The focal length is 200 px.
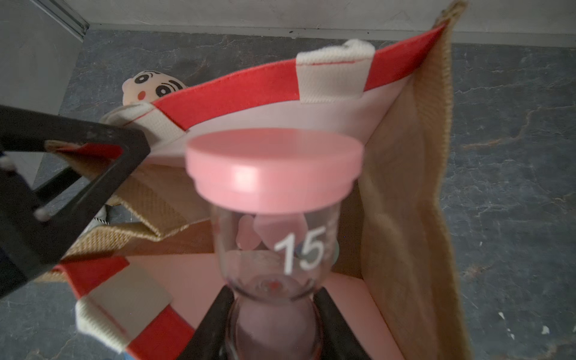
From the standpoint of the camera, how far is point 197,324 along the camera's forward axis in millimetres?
144

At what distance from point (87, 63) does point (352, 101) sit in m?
0.628

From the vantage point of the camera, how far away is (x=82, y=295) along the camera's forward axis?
0.115 metres

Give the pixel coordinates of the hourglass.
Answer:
(274, 174)

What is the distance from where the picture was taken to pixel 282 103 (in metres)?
0.120

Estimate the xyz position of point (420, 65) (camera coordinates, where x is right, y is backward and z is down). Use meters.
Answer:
(0.068, -0.096, -0.051)

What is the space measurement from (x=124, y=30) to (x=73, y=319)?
0.564 m

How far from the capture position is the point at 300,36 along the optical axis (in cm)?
38.3

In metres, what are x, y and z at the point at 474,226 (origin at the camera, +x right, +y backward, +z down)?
(0.283, -0.291, 0.061)

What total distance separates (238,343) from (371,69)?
12.1 centimetres

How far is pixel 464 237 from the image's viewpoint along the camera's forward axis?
291 millimetres

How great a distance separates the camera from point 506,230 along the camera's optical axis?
284 mm

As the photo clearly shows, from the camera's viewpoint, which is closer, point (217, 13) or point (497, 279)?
point (497, 279)

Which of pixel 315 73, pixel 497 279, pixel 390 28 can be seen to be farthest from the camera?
pixel 390 28

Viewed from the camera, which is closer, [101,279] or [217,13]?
[101,279]

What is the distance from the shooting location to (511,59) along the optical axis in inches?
12.57

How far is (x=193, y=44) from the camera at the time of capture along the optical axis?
0.418 meters

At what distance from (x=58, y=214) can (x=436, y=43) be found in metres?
0.181
